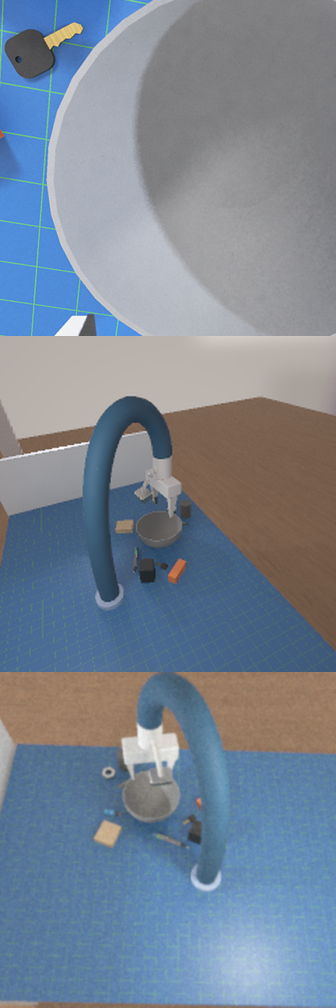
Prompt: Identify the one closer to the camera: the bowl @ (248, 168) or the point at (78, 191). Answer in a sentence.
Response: The point at (78, 191) sits closer.

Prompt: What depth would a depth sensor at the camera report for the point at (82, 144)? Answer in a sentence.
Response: The depth is 18.8 cm.

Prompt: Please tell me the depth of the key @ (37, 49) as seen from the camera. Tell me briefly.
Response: 22.9 cm.

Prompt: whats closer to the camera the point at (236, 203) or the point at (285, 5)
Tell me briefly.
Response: Looks like the point at (285, 5).

